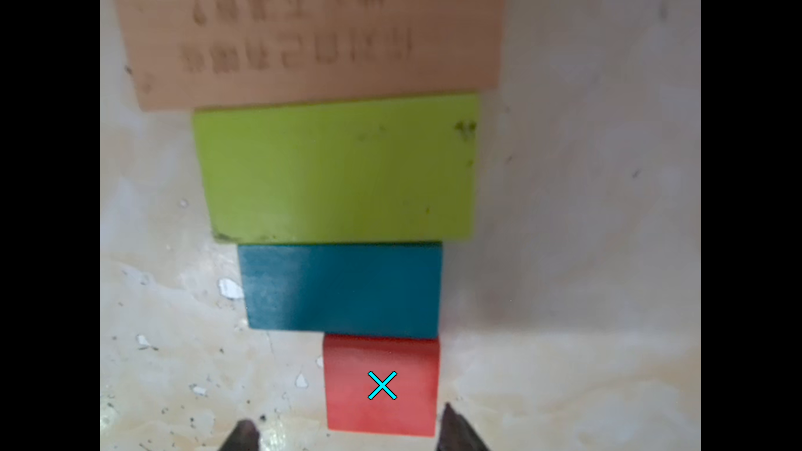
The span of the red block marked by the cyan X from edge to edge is 30 mm.
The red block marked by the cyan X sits 106 mm from the camera.
